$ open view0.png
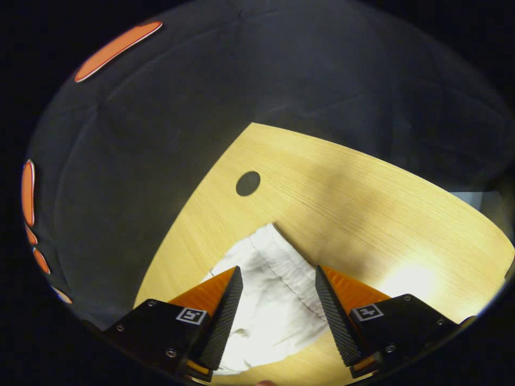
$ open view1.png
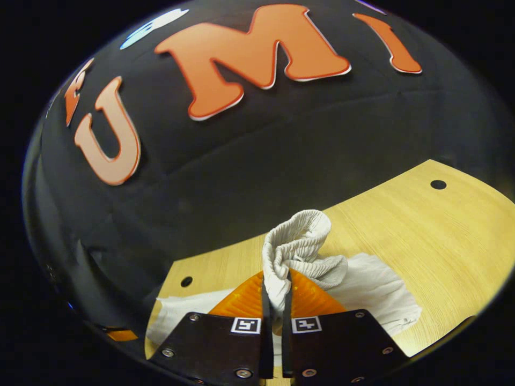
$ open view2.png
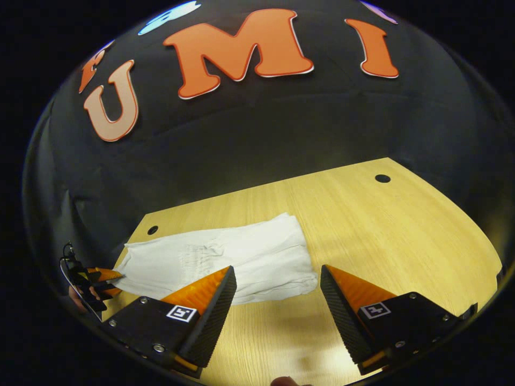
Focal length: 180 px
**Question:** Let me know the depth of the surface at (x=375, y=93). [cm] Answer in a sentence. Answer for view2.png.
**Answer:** I'd estimate 34.9 centimetres.

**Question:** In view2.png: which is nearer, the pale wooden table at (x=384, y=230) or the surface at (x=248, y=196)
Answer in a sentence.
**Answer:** The pale wooden table at (x=384, y=230) is closest.

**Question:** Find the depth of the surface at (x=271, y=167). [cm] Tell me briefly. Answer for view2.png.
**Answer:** Estimated at 53.1 centimetres.

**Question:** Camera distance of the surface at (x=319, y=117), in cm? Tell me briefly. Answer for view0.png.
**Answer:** Depth: 42.2 centimetres.

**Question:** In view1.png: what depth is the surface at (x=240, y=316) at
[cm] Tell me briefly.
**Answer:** About 6.7 centimetres.

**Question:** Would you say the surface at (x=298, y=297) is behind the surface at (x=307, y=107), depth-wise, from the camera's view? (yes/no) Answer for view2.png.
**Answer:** no

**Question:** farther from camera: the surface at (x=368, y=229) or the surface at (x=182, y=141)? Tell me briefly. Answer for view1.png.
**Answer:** Farther: the surface at (x=182, y=141)

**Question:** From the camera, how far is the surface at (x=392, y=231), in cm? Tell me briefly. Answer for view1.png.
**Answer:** Roughly 20.7 centimetres.

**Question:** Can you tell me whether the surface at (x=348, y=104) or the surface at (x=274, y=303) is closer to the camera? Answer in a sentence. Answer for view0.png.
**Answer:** The nearer one is the surface at (x=274, y=303).

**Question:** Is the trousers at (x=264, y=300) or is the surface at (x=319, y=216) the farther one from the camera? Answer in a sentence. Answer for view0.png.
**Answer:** The surface at (x=319, y=216) is the farther one.

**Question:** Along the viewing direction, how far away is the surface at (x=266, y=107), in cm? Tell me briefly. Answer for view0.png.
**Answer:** Depth: 40.0 centimetres.

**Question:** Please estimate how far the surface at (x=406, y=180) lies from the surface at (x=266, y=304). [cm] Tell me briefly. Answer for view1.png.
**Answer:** About 42.5 centimetres, straight-line.

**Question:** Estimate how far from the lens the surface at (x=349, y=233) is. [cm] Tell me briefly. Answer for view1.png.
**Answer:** Around 25.7 centimetres.

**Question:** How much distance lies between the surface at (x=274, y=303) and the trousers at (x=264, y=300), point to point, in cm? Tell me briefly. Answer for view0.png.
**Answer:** About 1.5 centimetres, straight-line.

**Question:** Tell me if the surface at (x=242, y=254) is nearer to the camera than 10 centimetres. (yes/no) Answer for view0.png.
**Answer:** no

